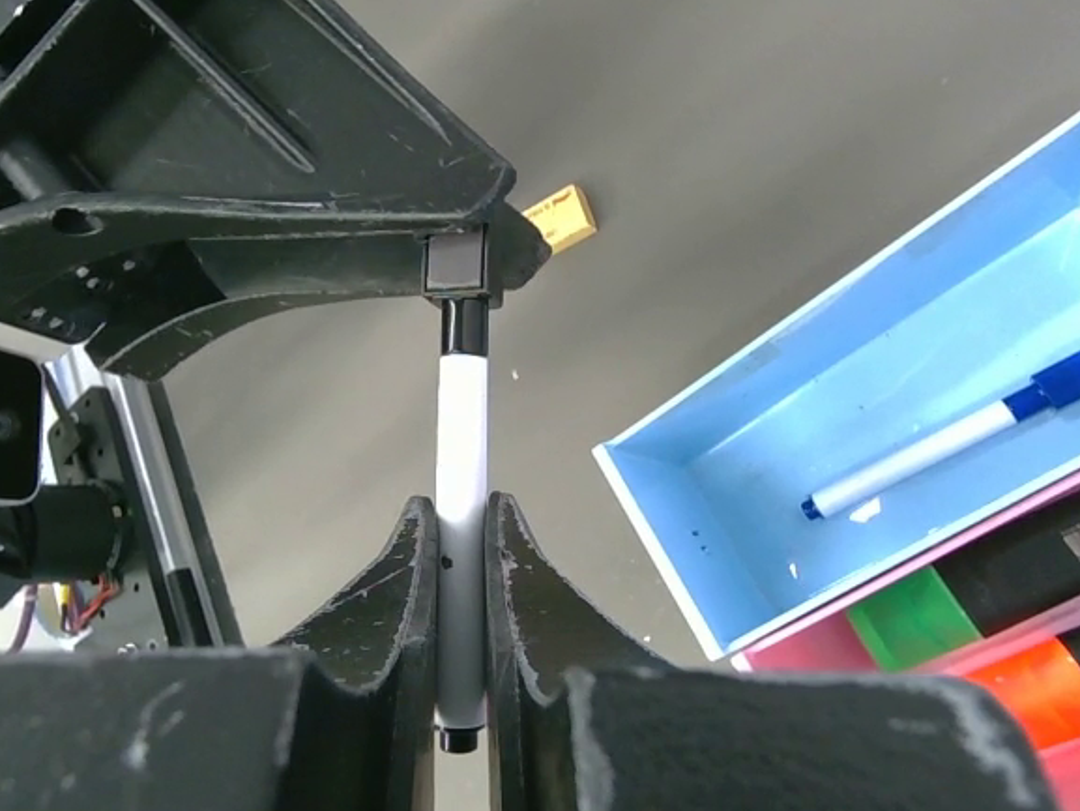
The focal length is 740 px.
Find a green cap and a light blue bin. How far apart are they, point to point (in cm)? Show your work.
Green cap: pixel (908, 624), depth ≈ 23.7 cm
Light blue bin: pixel (938, 328), depth ≈ 25.5 cm
Offset in the image plane ≈ 10.1 cm
Depth offset = 25.5 - 23.7 = 1.8 cm
Total distance = √(offset in the image plane² + depth offset²) = √(10.1² + 1.8²) = 10.3 cm
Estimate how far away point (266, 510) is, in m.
0.425
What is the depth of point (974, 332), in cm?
24.9
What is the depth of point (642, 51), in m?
0.328
